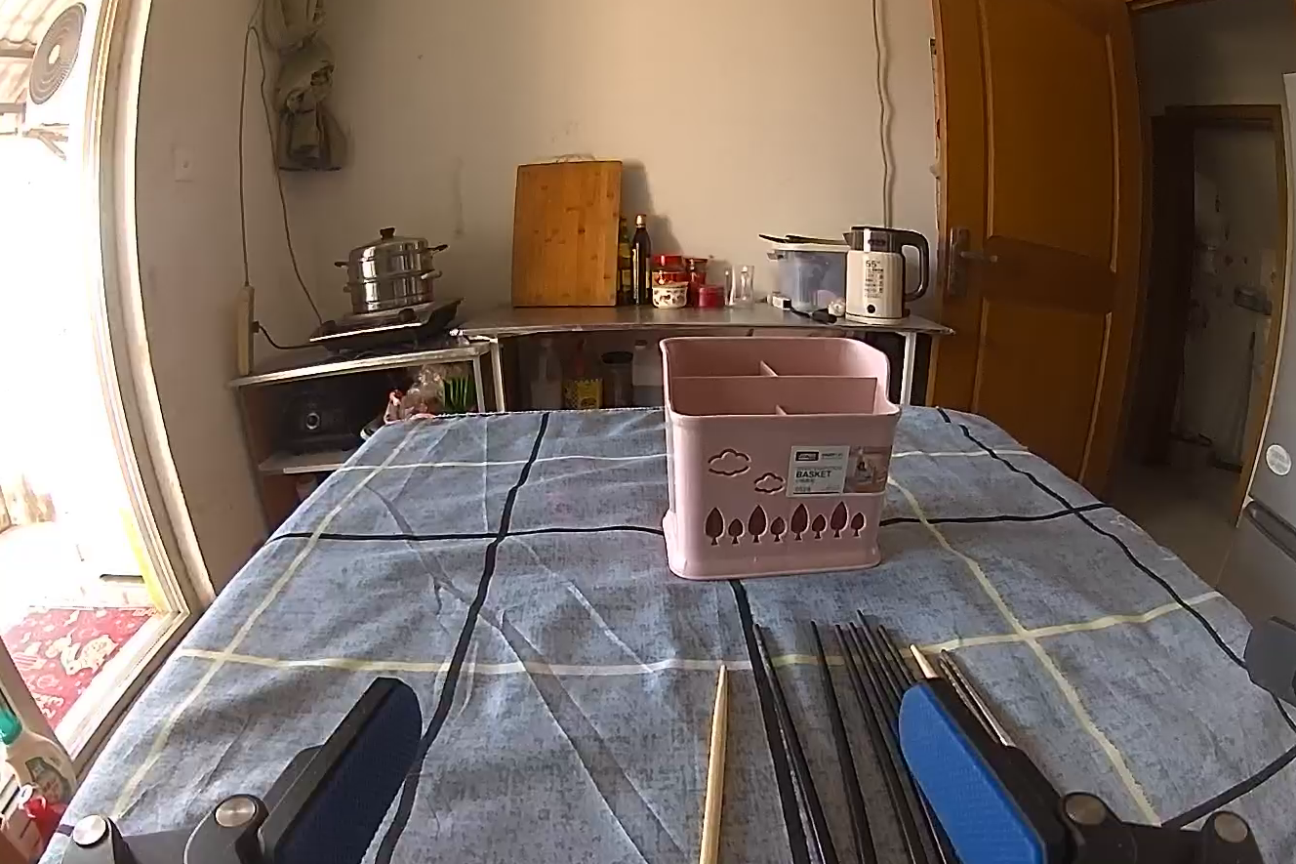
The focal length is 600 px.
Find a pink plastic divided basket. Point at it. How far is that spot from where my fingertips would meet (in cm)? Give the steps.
Where the fingertips would meet: at (661, 668), depth ≈ 13.1 cm
Pink plastic divided basket: at (780, 430), depth ≈ 35.0 cm
Forward = object depth - fingertip depth = 35.0 - 13.1 = 21.9 cm
Right of the fingertips ≈ 7.0 cm
Down from the fingertips ≈ -8.3 cm
Distance = sqrt(forward^2 + right^2 + down^2) = sqrt(21.9^2 + 7.0^2 + (-8.3)^2) = 24.4 cm
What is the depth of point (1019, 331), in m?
1.423
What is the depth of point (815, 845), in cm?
20.6
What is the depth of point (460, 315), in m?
1.648
